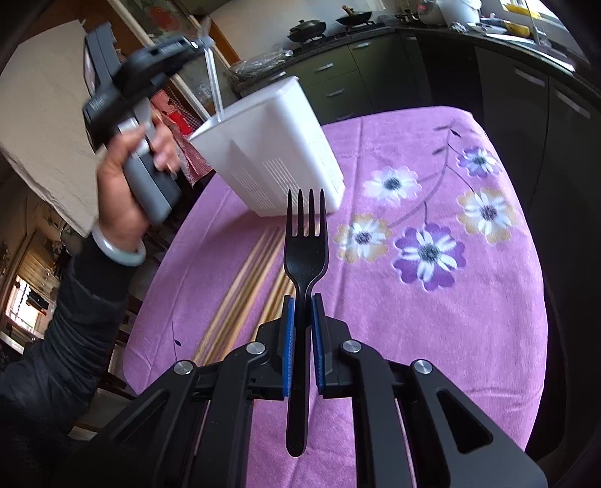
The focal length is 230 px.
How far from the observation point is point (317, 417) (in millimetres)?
154

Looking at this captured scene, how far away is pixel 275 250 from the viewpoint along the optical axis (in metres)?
0.289

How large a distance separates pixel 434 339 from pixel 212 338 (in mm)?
239

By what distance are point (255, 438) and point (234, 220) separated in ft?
1.050

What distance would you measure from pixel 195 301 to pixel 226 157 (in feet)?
0.672

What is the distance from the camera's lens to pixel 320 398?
16.4 cm

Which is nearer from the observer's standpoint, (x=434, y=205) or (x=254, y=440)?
(x=254, y=440)

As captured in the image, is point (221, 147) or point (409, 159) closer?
point (221, 147)

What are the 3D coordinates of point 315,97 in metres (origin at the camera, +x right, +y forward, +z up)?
(0.124, 1.466, 1.123)

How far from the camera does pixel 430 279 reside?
0.180m

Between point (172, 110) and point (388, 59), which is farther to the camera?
point (388, 59)

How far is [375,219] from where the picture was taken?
0.245 metres

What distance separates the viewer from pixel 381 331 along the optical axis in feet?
0.579

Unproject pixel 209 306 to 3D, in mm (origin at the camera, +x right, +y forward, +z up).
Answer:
(-120, 289, -80)

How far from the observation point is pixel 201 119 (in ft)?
3.530

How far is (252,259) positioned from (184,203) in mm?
2067

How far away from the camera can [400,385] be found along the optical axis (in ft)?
0.208
